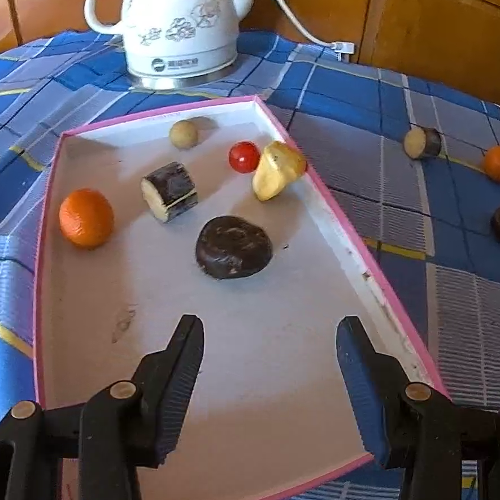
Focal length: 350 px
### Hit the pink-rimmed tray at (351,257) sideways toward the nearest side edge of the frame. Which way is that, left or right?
right

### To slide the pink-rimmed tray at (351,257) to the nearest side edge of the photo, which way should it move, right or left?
right

